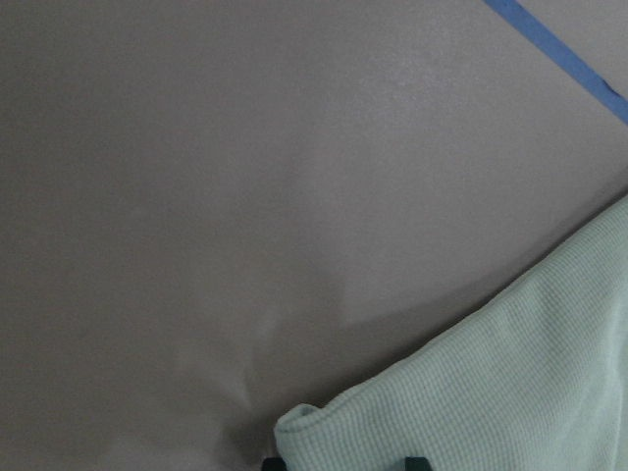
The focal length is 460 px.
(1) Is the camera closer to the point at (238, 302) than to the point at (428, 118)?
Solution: Yes
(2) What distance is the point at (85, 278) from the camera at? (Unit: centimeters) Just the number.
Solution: 13.6
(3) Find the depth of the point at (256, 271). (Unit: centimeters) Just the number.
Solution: 15.7
